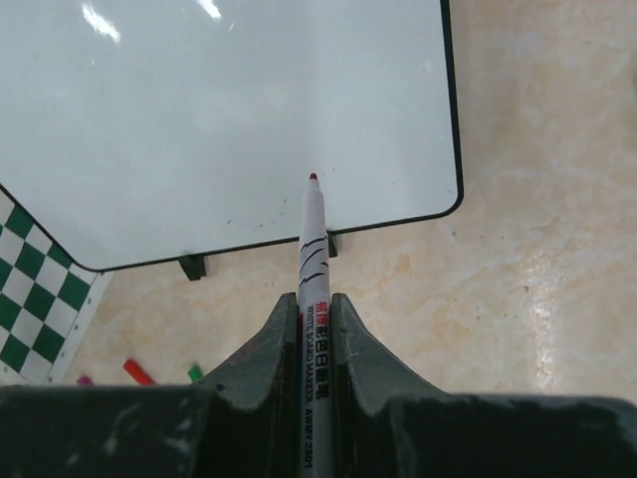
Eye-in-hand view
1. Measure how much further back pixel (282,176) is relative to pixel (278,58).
7.2 cm
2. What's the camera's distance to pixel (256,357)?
8.8 cm
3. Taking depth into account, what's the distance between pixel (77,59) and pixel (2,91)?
7.5 cm
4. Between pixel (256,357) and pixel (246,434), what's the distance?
4.4 cm
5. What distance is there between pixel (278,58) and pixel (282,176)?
10.3 cm
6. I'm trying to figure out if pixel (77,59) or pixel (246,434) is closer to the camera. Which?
pixel (246,434)
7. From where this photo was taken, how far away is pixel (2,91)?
34.0 cm
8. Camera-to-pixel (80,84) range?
33.1 cm
